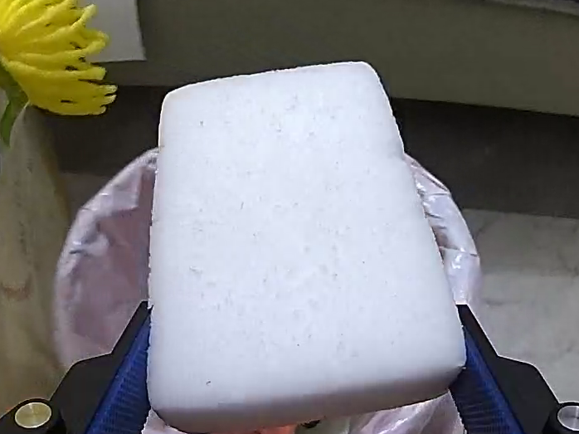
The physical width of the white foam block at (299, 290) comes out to 2.6 inches.
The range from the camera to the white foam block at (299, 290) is 4.3 inches.
